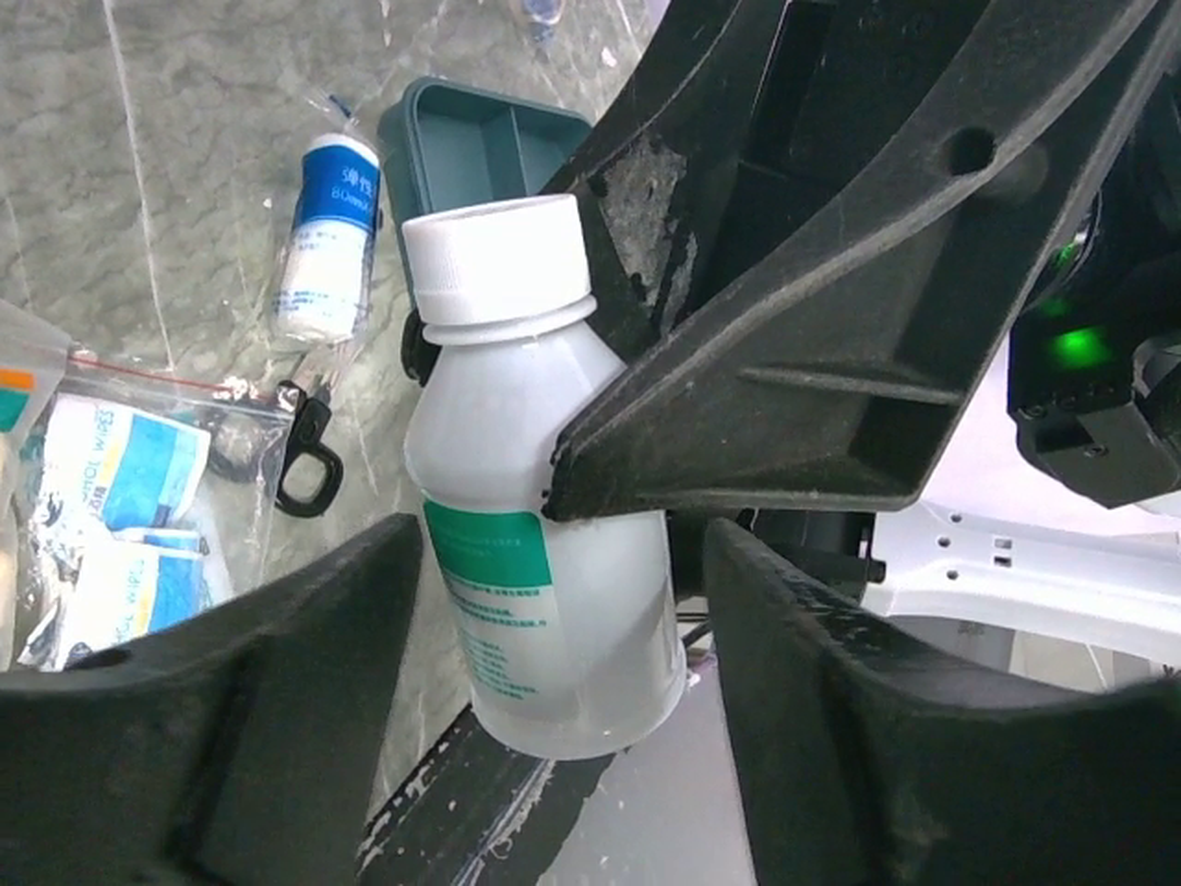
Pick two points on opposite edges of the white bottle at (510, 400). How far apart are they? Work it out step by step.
Real size ≈ 9.6 cm
Edges: (459, 211), (606, 751)
Size in the image = √((606 - 459)² + (751 - 211)²) = 560 px
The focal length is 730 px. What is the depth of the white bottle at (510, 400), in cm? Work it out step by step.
Distance = focal length · real size / size in the image = 730 · 9.6 / 560 = 12.5 cm
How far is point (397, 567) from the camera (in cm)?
13.2
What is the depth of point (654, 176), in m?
0.149
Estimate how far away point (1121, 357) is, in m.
0.211
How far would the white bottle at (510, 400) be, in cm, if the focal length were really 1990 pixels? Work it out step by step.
Distance = focal length · real size / size in the image = 1990 · 9.6 / 560 = 34.1 cm
